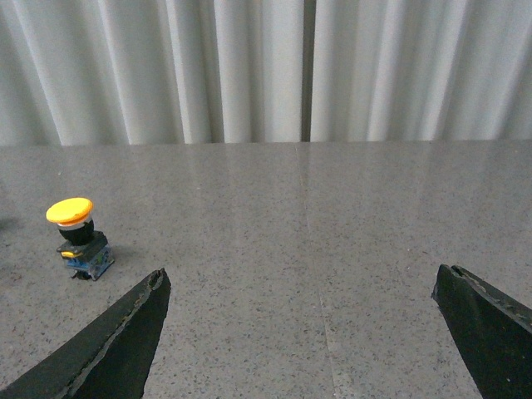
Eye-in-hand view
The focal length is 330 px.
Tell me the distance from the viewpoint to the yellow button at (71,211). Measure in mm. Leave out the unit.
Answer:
298
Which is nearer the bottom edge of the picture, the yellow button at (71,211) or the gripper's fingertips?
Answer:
the gripper's fingertips
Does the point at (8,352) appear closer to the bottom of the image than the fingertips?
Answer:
yes
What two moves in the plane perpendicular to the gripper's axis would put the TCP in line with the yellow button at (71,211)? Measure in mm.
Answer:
left by 186, then down by 86
